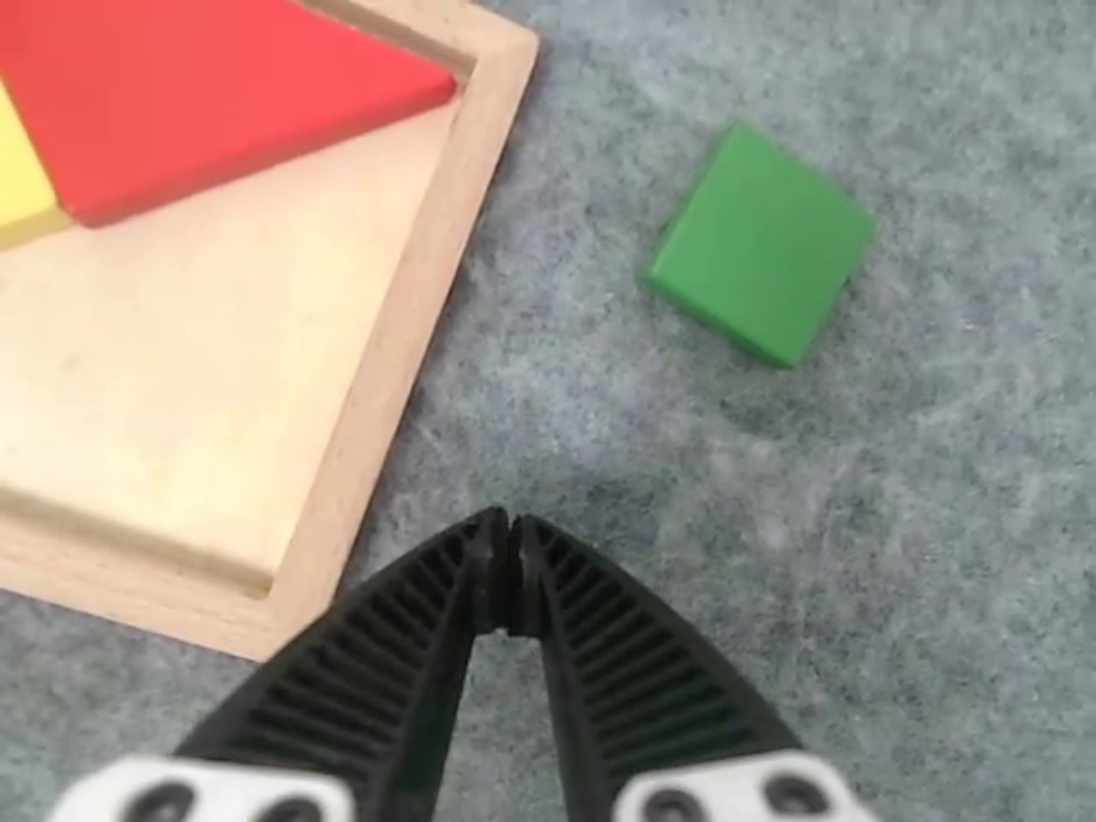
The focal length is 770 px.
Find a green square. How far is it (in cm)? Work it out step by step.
Pixel: (757, 245)
Edge pixels: (711, 326), (810, 166)
Apparent span = sqrt((810 - 711)^2 + (326 - 166)^2) = 188 px
Real span ≈ 3.8 cm
Depth = focal length * real span / apparent span = 770 * 3.8 / 188 = 15.6 cm
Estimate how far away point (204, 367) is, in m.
0.135
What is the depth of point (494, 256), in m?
0.150
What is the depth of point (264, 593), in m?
0.131
